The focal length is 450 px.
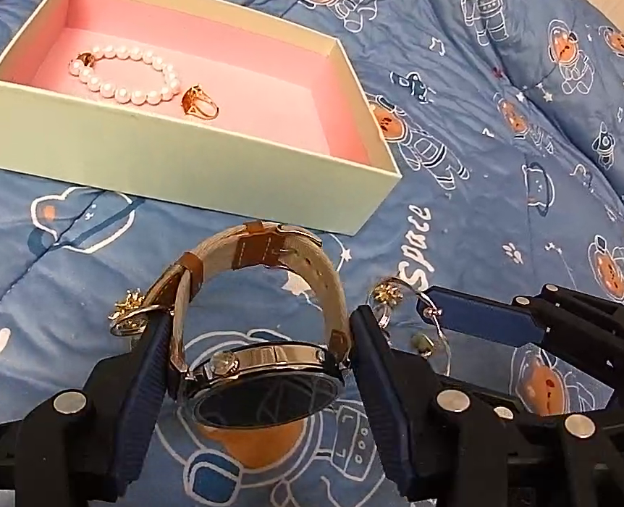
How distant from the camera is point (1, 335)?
0.128 meters

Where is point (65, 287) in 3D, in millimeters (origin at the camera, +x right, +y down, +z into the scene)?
(-94, 15, 153)

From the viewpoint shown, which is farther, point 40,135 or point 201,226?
point 201,226

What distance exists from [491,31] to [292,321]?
485 mm

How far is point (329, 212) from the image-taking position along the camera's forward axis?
23.0 cm

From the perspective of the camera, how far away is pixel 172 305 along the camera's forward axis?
0.115 metres

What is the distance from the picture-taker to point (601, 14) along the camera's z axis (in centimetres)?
60.3

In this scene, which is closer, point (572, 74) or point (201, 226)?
point (201, 226)

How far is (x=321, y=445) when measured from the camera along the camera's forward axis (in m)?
0.163

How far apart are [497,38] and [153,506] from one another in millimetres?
587

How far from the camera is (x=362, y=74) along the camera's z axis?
395mm

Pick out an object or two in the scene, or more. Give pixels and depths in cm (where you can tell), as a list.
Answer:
- pearl bracelet [127,76]
- gold ring [200,101]
- pale green box [186,164]: 18.6 cm
- steel watch [265,378]: 9.7 cm

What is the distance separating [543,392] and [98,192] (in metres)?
0.282

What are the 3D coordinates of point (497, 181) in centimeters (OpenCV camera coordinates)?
(17.2, -6.2, 38.0)

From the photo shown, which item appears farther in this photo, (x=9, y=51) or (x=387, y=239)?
(x=387, y=239)

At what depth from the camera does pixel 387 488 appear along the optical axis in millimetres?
160

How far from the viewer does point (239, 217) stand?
22.0 centimetres

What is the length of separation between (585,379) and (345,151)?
245mm
